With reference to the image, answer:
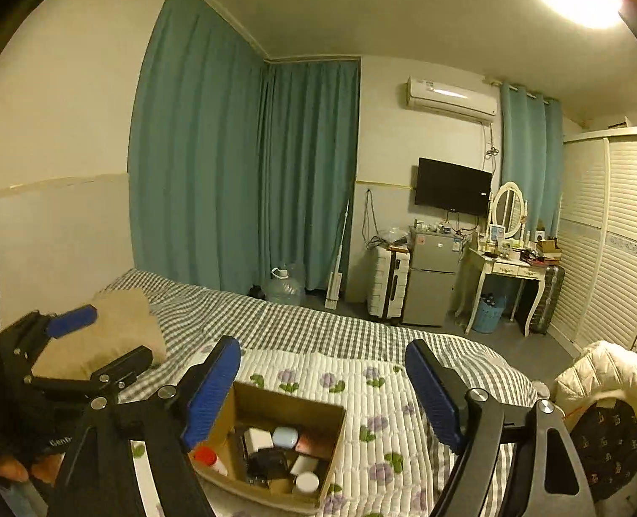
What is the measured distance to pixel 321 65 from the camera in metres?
2.105

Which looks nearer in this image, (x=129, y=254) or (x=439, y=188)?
(x=129, y=254)

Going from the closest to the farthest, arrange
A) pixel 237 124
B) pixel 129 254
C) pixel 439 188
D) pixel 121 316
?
1. pixel 121 316
2. pixel 129 254
3. pixel 237 124
4. pixel 439 188

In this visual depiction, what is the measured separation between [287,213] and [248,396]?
7.271 feet

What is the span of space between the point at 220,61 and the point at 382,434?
7.172ft

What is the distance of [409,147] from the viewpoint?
211.7 cm

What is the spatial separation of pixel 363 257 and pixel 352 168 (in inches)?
33.50

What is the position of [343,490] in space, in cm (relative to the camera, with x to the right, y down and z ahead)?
(4.0, 38.3, 30.2)

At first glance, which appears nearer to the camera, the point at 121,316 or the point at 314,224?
the point at 121,316

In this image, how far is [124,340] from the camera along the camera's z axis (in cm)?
38.6

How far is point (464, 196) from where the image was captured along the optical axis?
6.708 feet

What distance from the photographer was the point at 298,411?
41.2cm

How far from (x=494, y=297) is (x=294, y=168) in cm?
228.4

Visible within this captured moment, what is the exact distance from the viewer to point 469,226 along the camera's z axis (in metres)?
2.124

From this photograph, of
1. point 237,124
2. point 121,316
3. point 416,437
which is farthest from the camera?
point 237,124

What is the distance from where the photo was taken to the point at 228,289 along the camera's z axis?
2.025 meters

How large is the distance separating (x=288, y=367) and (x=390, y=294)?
62.30 inches

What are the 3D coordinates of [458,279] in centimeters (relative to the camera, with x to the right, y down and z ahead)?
(130.0, 18.7, 216.4)

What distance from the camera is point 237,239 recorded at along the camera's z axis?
2.127m

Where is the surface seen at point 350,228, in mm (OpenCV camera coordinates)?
(299, -279, 2416)

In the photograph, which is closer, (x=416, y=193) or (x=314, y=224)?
(x=416, y=193)

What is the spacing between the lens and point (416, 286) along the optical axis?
200.8 centimetres

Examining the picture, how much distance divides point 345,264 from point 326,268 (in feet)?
0.685
